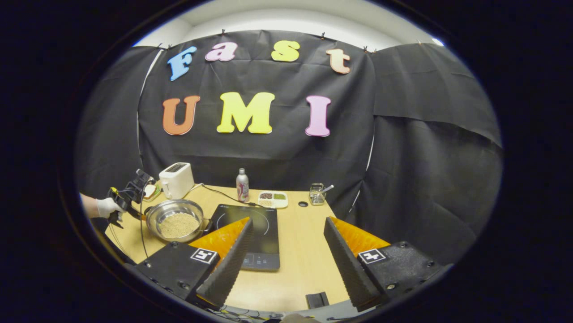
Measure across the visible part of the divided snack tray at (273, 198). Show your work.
True span ≈ 16.8 cm
Edge pixels: (258, 198), (287, 200)
Span in the image = sqrt((287 - 258)^2 + (200 - 198)^2) = 29 px
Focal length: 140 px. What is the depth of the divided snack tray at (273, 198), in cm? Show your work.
Distance from the camera = focal length * true span / span in the image = 140 * 16.8 / 29 = 81.1 cm
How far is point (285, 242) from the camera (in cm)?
47.6
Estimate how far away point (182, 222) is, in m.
0.430
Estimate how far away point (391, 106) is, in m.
0.705
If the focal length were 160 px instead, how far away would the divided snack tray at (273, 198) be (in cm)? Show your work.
Distance from the camera = focal length * true span / span in the image = 160 * 16.8 / 29 = 92.7 cm
